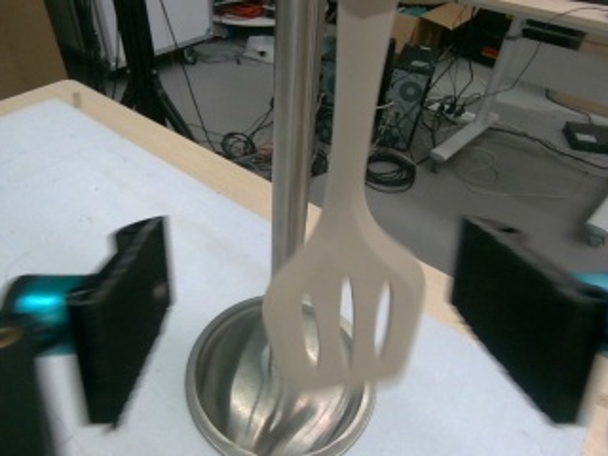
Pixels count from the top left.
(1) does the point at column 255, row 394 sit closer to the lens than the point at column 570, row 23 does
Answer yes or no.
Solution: yes
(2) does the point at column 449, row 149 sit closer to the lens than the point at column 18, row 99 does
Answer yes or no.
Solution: no
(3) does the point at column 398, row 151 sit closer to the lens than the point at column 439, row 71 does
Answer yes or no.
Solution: yes
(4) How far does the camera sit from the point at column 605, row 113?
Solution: approx. 1.95 m
